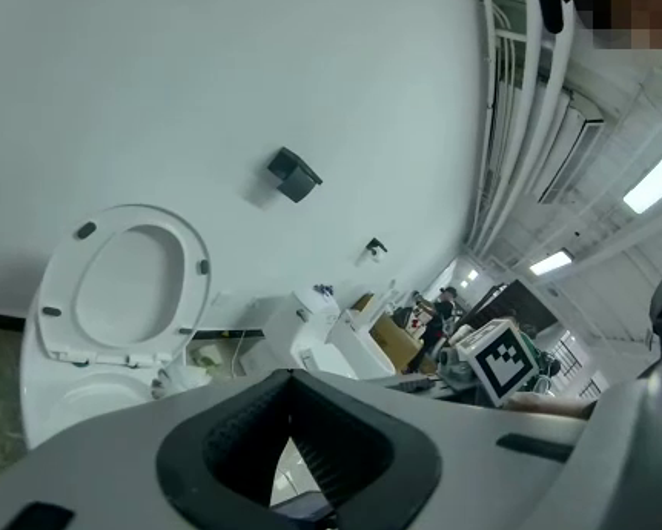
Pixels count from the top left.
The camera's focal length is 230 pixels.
<question>Find the depth of the spot at pixel <291, 120>. No need to be exact. Answer in a sentence.</question>
<answer>From the lens, the spot at pixel <291, 120> is about 717 mm away.</answer>
<question>Depth estimate for the toilet at <112, 306>, please. No need to be exact. Answer in a sentence.</question>
<answer>The camera sees the toilet at <112, 306> at a depth of 373 mm.</answer>
<question>Can you tell if the spot at pixel <197, 168> is more than 1000 mm away from the camera? (Y/N)</question>
<answer>N</answer>
<question>I need the actual distance from the toilet at <112, 306> to the spot at pixel <291, 120>, not the on-screen one. No need to be exact. Answer in a sentence.</question>
<answer>Going straight from the toilet at <112, 306> to the spot at pixel <291, 120> covers 777 mm.</answer>
<question>please estimate depth for the spot at pixel <111, 326>
No need to be exact. Answer in a sentence.</question>
<answer>The image puts the spot at pixel <111, 326> at a depth of 380 mm.</answer>
